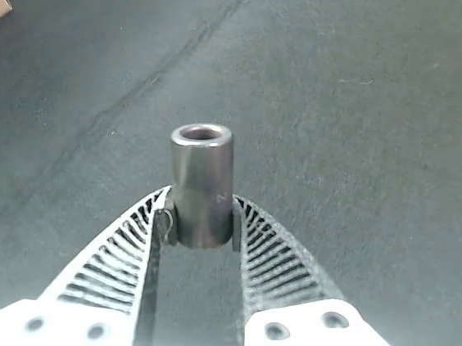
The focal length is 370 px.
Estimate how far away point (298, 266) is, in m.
0.096
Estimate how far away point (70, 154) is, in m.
0.293
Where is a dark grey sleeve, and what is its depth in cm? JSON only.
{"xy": [202, 168], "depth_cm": 11.4}
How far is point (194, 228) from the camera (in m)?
0.121
